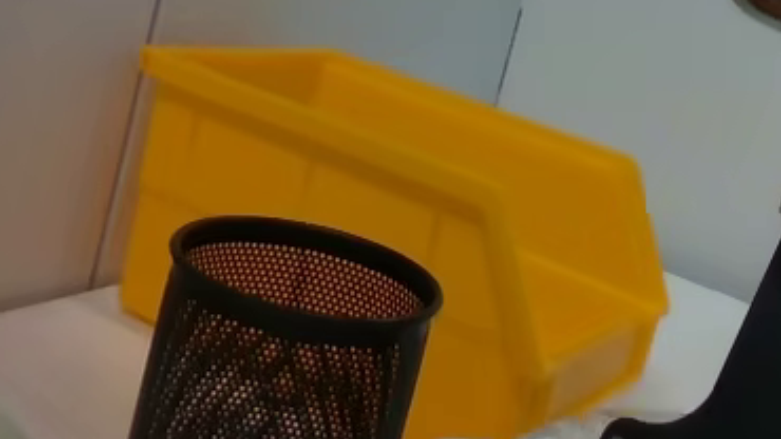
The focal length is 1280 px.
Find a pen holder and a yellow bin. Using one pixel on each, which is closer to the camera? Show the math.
Pen holder: pixel (269, 404), depth ~ 35.0 cm
Yellow bin: pixel (469, 216), depth ~ 48.1 cm
Compare the depths: 35.0 < 48.1
Closer: pen holder
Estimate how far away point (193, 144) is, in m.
0.54
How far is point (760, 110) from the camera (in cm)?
88.4
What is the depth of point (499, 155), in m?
0.62
